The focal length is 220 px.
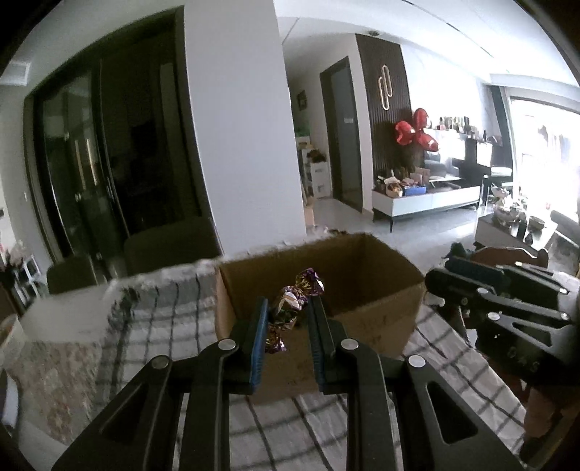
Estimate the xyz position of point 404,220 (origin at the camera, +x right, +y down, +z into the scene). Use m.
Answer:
(1.411, -0.318, 2.428)

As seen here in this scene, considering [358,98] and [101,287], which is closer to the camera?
[101,287]

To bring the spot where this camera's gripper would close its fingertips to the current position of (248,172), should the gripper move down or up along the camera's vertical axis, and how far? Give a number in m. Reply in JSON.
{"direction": "up", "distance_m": 0.486}

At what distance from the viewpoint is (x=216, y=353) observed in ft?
0.234

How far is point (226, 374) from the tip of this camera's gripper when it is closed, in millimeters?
68

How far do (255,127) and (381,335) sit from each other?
4.254 feet

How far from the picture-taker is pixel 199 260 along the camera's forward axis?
2.130 feet

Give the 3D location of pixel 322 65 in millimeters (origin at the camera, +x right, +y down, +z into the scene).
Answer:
(528, -2702, 2478)

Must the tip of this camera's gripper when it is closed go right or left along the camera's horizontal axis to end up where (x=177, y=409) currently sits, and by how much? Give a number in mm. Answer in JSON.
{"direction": "left", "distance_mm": 39}

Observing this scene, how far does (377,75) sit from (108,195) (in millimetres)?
2816

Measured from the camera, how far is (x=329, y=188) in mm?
3572

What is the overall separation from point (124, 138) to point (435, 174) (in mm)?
3405

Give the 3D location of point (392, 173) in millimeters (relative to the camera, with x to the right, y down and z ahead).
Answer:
(1192, -827, 2230)

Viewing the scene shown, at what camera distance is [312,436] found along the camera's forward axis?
0.199 meters

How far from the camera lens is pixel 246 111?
1.132 m

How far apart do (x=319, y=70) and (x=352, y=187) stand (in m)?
1.978

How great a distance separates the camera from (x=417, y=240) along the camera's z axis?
1.986 metres

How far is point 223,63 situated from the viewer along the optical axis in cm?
95.3

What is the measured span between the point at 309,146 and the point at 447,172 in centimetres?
237.9

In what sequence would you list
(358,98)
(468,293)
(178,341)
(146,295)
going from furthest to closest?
(358,98), (146,295), (178,341), (468,293)

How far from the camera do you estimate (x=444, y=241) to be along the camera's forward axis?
1.900 metres

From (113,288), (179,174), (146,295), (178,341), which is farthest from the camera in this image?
(179,174)

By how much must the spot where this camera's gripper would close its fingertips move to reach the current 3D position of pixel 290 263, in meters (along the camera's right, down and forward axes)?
(0.005, -0.009, 0.193)

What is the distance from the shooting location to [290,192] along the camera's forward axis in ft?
4.670

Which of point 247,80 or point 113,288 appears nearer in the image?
point 113,288

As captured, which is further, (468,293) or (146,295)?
(146,295)

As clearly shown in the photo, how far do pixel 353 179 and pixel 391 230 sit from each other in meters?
1.052
